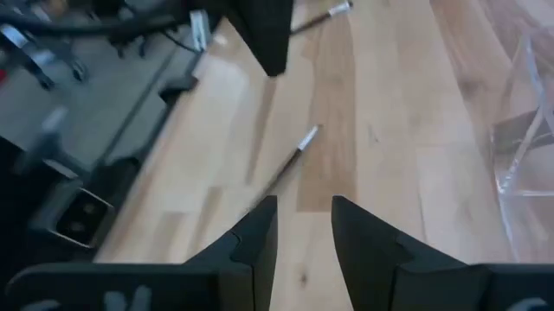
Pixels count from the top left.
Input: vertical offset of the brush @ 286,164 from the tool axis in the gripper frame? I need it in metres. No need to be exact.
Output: 0.04m down
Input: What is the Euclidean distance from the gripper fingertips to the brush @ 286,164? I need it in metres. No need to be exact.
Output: 0.14m
